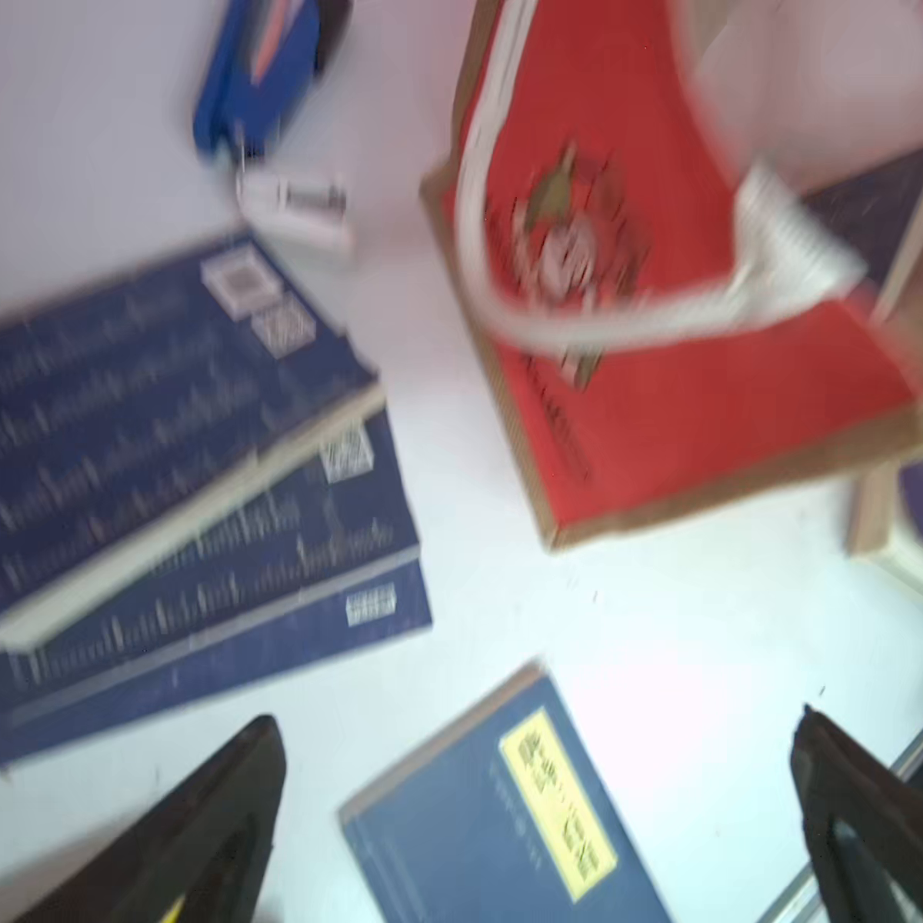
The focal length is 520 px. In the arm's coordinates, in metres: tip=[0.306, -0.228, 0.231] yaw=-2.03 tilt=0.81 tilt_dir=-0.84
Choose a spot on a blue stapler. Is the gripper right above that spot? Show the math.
Blue stapler: at (281, 36)
Spot straight below the gripper: (394, 652)
Error right in the image ≈ -0.096 m
Error up in the image ≈ 0.351 m
Image right, in the arm's axes = (cos(yaw), sin(yaw)) = (cos(-2.03), sin(-2.03)) = (-0.443, -0.896)
Image up, in the arm's axes = (-sin(yaw), cos(yaw)) = (0.896, -0.443)
Move = error right * image right + error up * image up = -0.096 * (-0.443, -0.896) + 0.351 * (0.896, -0.443) = (0.357, -0.069) m
New position = tip + move = (0.306, -0.228) + (0.357, -0.069) = (0.663, -0.297) m
Length of the move = sqrt(0.357^2 + (-0.069)^2) = 0.364 m
Lined up (within 0.02 m)? 0.364 >= 0.02, so no
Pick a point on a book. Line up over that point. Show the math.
Book: at (486, 831)
Spot straight below the gripper: (394, 652)
Error right in the image ≈ 0.057 m
Error up in the image ≈ -0.090 m
Image right, in the arm's axes = (cos(yaw), sin(yaw)) = (cos(-2.03), sin(-2.03)) = (-0.443, -0.896)
Image up, in the arm's axes = (-sin(yaw), cos(yaw)) = (0.896, -0.443)
Move = error right * image right + error up * image up = 0.057 * (-0.443, -0.896) + (-0.090) * (0.896, -0.443) = (-0.106, -0.011) m
New position = tip + move = (0.306, -0.228) + (-0.106, -0.011) = (0.200, -0.239) m
Length of the move = sqrt((-0.106)^2 + (-0.011)^2) = 0.107 m
Lined up to begin with (within 0.02 m)? 0.107 >= 0.02, so no
